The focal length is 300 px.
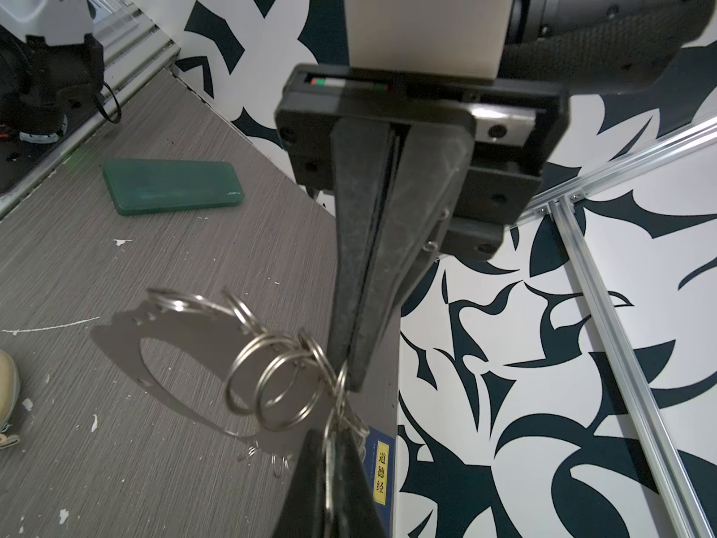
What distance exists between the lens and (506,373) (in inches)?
24.22

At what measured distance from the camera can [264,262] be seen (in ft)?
1.77

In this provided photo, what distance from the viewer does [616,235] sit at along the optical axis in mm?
613

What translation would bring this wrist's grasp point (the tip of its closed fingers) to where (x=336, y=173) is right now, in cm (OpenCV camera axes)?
(0.3, -8.1, 0.7)

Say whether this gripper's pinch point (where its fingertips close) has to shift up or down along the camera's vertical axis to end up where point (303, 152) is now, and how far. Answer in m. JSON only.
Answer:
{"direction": "up", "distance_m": 0.096}

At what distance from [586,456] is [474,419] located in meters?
0.17

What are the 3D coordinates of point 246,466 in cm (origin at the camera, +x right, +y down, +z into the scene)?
(-15.7, 25.7, 40.2)

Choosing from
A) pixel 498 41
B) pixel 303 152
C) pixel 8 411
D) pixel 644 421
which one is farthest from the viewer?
pixel 644 421

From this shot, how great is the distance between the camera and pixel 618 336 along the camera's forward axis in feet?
1.66

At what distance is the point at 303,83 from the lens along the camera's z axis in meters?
0.11

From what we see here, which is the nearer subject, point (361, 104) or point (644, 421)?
point (361, 104)

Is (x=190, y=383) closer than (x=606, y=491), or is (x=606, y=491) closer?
(x=190, y=383)

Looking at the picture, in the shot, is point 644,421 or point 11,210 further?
point 644,421

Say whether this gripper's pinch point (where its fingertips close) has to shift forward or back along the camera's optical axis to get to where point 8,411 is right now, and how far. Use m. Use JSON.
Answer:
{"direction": "forward", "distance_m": 0.139}

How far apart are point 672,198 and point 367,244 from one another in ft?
2.41

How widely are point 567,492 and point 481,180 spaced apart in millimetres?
561

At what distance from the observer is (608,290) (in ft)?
1.89

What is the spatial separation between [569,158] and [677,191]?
0.17 metres

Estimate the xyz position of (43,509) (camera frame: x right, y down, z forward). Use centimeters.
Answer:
(-29.5, 21.1, 25.1)

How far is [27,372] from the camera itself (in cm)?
27.0

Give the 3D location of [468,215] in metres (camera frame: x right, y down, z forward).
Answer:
(0.047, -0.022, 0.139)

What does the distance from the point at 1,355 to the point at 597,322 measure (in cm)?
76.6

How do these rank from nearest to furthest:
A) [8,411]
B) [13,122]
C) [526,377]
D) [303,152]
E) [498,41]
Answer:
1. [498,41]
2. [303,152]
3. [8,411]
4. [13,122]
5. [526,377]

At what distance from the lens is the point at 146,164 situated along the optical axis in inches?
16.02

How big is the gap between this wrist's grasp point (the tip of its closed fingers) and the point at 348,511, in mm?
29

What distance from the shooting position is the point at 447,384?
68.3 cm

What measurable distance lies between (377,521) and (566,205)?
769 millimetres
